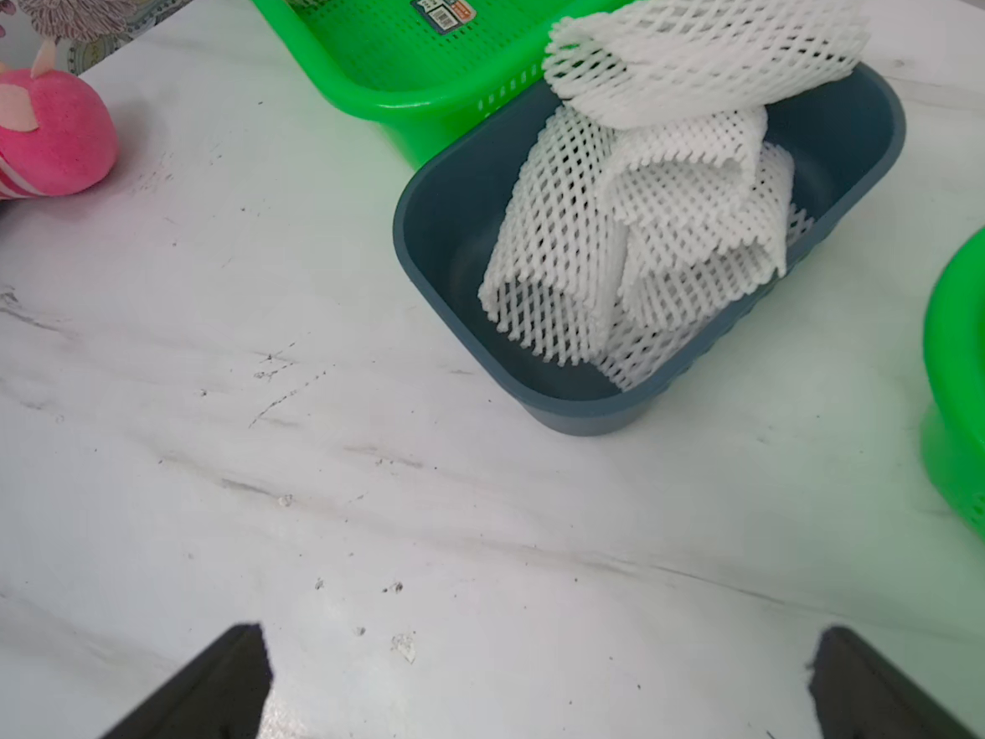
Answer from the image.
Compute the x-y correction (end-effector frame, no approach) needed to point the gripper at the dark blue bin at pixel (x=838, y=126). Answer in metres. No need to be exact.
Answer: 0.16 meters to the right; 0.05 meters up.
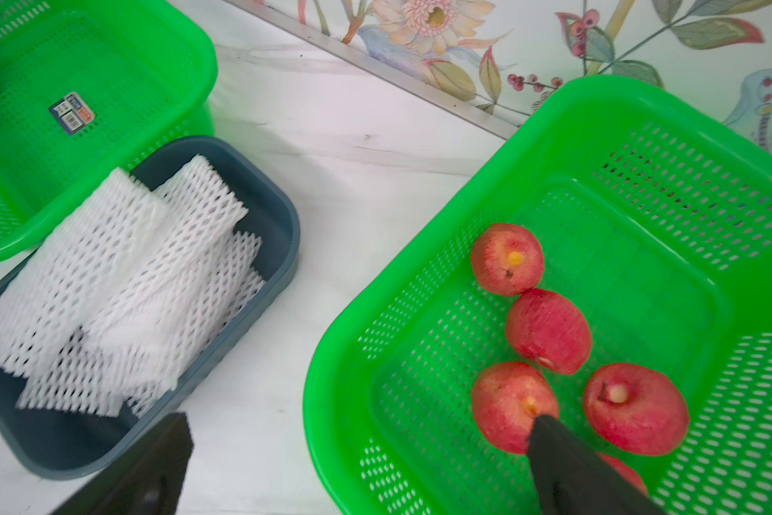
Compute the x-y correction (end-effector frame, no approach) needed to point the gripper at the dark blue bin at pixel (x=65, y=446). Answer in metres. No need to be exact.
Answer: 0.21 meters to the left; 0.15 meters down.
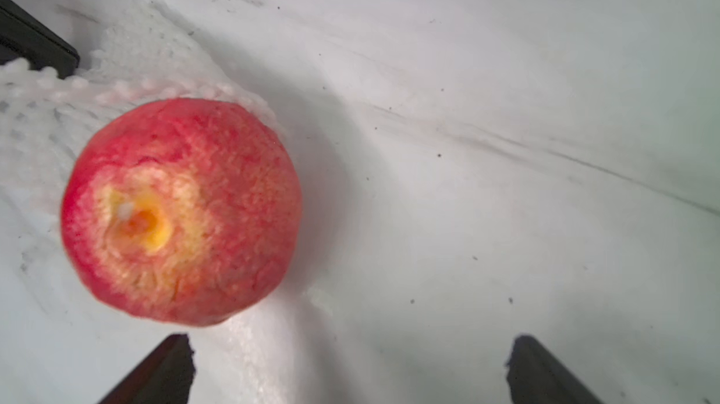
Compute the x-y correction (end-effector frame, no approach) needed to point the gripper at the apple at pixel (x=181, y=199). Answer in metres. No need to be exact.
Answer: 0.04 meters to the left; 0.03 meters up.
